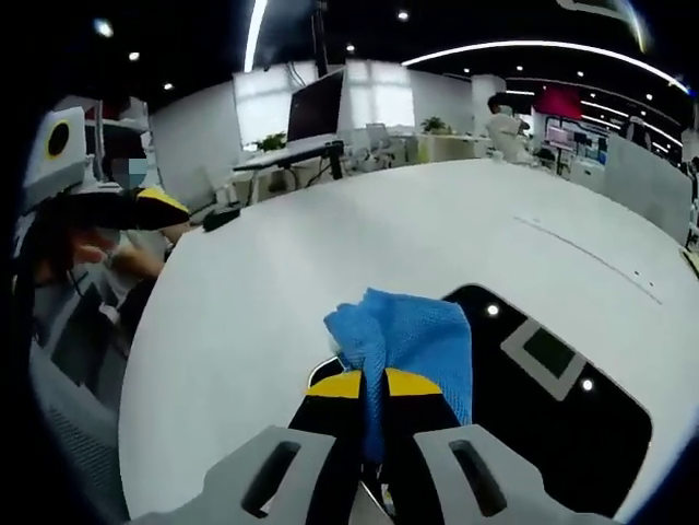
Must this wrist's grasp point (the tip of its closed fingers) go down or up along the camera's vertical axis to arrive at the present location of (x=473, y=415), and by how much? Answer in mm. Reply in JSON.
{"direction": "down", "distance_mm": 25}

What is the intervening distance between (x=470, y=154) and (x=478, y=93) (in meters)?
2.683

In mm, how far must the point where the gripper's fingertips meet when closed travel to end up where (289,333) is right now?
82

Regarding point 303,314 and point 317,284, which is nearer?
point 303,314

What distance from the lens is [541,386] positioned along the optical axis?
3.76 inches

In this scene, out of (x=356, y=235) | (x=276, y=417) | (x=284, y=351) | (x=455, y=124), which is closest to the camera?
(x=276, y=417)

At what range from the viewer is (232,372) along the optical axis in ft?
0.458

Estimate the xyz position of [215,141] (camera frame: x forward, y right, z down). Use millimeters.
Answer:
(2914, -2572, -2196)

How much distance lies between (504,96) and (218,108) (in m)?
4.703

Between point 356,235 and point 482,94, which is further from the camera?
point 482,94

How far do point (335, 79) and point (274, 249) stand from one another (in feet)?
1.907

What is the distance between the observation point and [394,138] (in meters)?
3.487

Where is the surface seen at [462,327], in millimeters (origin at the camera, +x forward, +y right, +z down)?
(124, 59, 35)

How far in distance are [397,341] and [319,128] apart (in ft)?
2.324

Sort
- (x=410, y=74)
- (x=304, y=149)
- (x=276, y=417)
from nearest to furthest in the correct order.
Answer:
(x=276, y=417), (x=304, y=149), (x=410, y=74)

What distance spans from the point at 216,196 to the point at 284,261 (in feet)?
8.417

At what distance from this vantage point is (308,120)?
25.63 inches

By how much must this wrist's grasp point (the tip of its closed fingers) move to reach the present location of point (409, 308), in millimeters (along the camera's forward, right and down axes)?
(6, 16, -31)

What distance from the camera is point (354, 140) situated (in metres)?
3.642

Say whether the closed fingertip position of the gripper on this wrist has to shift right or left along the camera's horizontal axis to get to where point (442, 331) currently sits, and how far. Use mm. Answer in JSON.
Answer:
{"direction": "right", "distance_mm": 34}

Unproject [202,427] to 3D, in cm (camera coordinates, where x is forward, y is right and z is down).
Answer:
(9.8, -11.0, 10.8)

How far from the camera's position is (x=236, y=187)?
2.147 m

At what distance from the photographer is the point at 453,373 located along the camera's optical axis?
108 millimetres

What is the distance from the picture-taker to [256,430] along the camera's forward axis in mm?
103

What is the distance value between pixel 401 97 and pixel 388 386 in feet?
17.493

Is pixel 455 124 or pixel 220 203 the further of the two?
pixel 455 124

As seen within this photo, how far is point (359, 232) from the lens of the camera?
307 mm
